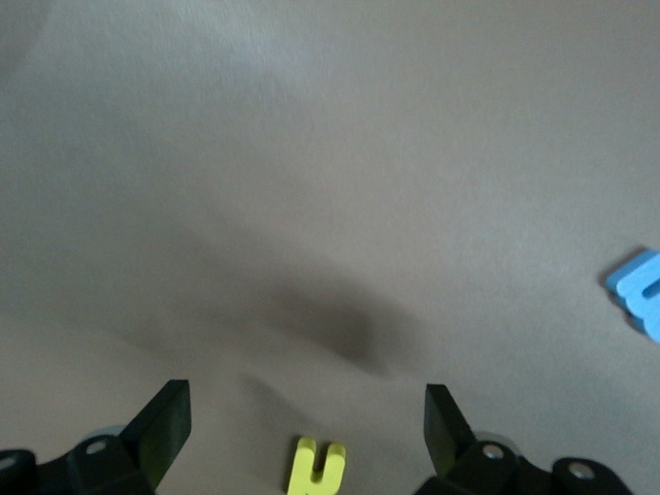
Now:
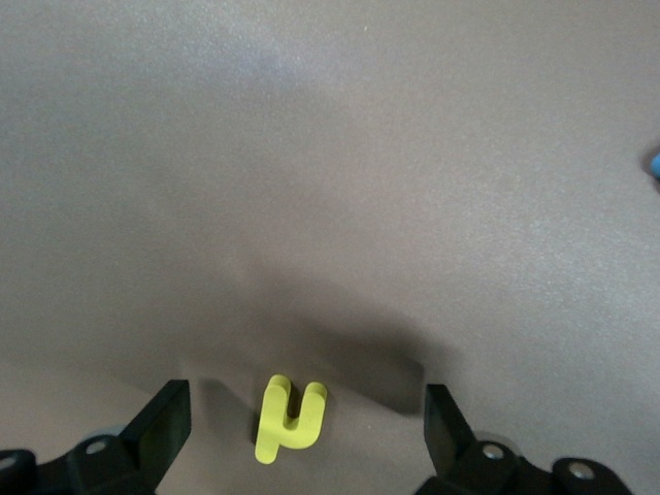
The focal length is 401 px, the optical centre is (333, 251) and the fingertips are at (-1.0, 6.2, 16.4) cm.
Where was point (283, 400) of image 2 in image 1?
[310, 459]
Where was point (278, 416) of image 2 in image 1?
[306, 472]
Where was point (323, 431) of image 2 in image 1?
[343, 484]
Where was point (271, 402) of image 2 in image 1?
[300, 462]
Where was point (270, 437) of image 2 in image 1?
[299, 489]
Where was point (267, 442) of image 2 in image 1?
[297, 492]
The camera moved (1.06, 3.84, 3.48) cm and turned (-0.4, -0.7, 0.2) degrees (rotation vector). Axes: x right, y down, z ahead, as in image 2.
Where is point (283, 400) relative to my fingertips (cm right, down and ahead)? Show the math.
In image 1: (310, 459)
Lens distortion: small
Without the rotation = (310, 459) rotated by (0.4, 0.7, -0.2) degrees = (316, 455)
Disparity in y = 455 - 400 = 55 px
Pixels from centre = 455 - 251 = 204 px
Depth = (focal length * move down - pixels from centre * move ahead) / disparity = (401 * 3.84 - 204 * 3.48) / 55 = (1539.84 - 709.92) / 55 = 829.92 / 55 = 15.1 cm
Right of the camera = (x - centre x) * depth / focal length = (283 - 333) * 15.1 / 401 = -1.9 cm
Down from the camera = (y - centre y) * depth / focal length = (400 - 251) * 15.1 / 401 = 5.6 cm
Offset = (right, down, depth) - fingertips = (-1.9, 5.6, 15.1) - (-1.0, 6.2, 16.4) = (-0.9, -0.6, -1.3) cm
If I closed now, would that point be between the fingertips? yes
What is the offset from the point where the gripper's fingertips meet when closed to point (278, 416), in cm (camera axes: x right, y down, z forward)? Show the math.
In image 1: (306, 472)
Lens distortion: small
Without the rotation = (306, 472) rotated by (0.4, 0.7, -0.2) degrees = (312, 468)
Disparity in y = 468 - 416 = 52 px
Pixels from centre = 468 - 251 = 217 px
Depth = (focal length * move down - pixels from centre * move ahead) / disparity = (401 * 3.84 - 217 * 3.48) / 52 = (1539.84 - 755.16) / 52 = 784.68 / 52 = 15.1 cm
Right of the camera = (x - centre x) * depth / focal length = (278 - 333) * 15.1 / 401 = -2.1 cm
Down from the camera = (y - centre y) * depth / focal length = (416 - 251) * 15.1 / 401 = 6.2 cm
Offset = (right, down, depth) - fingertips = (-2.1, 6.2, 15.1) - (-1.0, 6.2, 16.4) = (-1.1, 0.0, -1.3) cm
If I closed now, would that point be between the fingertips? yes
